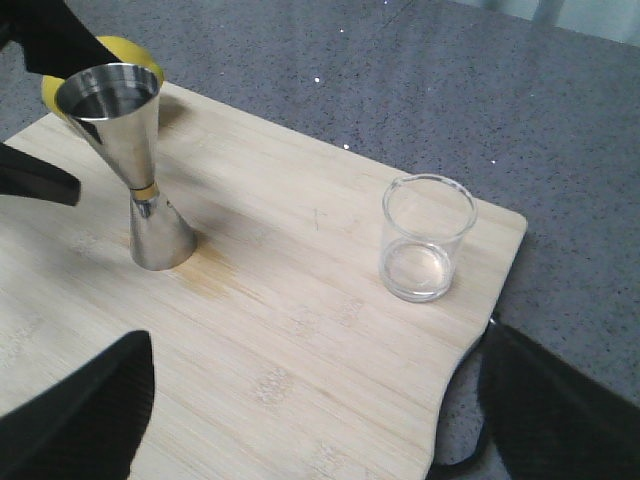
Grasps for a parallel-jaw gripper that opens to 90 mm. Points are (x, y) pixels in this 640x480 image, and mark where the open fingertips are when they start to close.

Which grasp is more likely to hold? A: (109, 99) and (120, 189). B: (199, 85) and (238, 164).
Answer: A

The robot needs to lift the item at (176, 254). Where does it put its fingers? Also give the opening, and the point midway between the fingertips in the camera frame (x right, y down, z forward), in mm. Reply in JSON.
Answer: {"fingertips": [[49, 144], [197, 122]], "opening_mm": 71, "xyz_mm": [-99, -48, 247]}

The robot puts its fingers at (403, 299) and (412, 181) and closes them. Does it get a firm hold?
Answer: Yes

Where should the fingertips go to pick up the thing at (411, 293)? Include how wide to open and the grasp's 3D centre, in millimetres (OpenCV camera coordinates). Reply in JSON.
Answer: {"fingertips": [[360, 222], [486, 250]], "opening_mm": 71, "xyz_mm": [56, 4, 277]}

